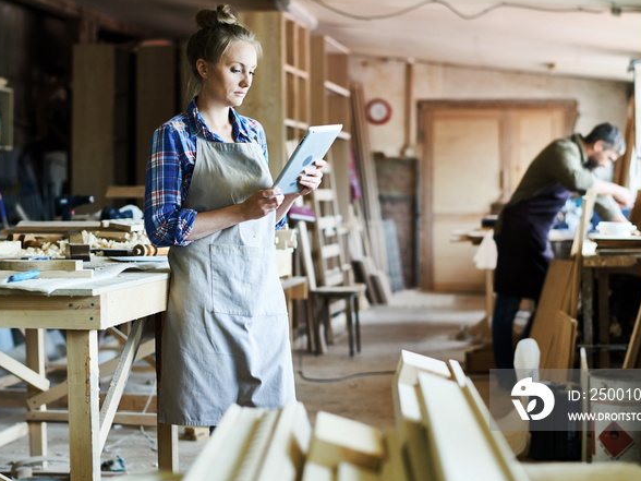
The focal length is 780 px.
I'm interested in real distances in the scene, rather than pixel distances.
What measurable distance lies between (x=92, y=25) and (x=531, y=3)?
4.48 meters

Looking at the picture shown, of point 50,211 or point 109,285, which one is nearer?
point 109,285

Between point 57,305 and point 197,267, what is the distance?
0.46 metres

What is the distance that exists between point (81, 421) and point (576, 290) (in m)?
2.76

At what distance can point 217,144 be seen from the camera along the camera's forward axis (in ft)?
7.83

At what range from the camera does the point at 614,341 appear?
474cm

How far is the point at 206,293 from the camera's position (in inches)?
91.5

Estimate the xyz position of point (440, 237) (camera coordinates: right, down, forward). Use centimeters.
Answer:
(161, -4, 1036)

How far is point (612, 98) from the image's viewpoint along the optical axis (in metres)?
9.84

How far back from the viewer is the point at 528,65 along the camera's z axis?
9486 mm

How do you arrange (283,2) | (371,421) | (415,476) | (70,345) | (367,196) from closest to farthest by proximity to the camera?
(415,476) < (70,345) < (371,421) < (283,2) < (367,196)

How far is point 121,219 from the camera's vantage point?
3607 mm

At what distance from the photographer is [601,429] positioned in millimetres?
3138

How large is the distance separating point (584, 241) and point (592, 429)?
5.24ft

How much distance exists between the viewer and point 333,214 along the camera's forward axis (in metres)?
7.86

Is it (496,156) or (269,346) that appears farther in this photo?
(496,156)

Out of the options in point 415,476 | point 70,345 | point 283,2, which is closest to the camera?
point 415,476

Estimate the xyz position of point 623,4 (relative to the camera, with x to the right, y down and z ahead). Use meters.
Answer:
(2.16, -1.68, 5.54)

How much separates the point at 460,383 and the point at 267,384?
1243mm

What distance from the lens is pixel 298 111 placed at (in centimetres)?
680

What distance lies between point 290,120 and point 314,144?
4.29 meters

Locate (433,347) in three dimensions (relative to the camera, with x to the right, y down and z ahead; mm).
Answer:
(926, 877, 6372)

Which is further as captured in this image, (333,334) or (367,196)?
(367,196)
